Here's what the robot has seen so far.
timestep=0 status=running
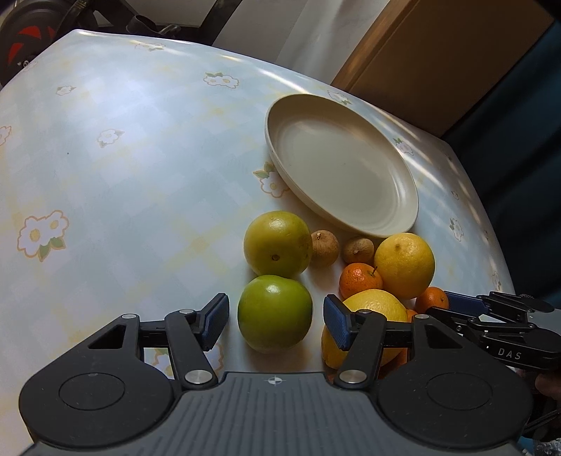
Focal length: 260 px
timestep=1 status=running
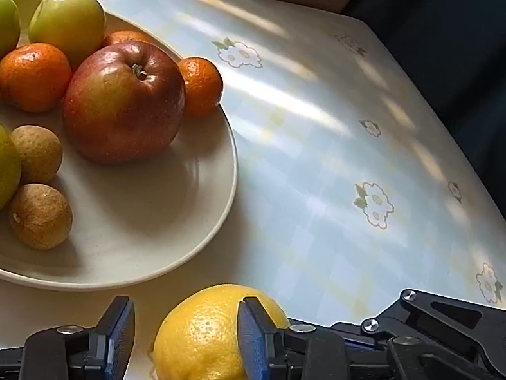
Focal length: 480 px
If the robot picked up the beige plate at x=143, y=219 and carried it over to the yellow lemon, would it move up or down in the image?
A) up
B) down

B)

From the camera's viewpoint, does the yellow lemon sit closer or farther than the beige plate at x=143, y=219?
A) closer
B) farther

A)

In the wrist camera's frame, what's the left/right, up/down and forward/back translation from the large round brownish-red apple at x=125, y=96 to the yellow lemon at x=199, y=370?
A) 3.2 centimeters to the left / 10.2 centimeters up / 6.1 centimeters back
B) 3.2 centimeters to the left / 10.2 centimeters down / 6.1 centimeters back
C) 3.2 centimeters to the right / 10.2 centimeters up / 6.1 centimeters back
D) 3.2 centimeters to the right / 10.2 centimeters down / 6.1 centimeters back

D)

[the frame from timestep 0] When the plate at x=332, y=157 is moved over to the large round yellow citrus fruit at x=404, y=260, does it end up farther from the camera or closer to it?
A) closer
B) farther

A)

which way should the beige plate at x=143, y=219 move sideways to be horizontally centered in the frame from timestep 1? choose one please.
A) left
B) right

B)

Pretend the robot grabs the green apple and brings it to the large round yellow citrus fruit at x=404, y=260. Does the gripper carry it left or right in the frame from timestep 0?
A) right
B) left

A)

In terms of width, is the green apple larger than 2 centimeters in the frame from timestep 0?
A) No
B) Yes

B)

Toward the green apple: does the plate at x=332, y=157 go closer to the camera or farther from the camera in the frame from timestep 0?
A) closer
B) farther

A)

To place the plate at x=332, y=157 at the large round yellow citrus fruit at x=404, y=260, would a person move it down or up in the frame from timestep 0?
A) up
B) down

B)

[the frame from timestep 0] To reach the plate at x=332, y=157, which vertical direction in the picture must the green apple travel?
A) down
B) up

B)

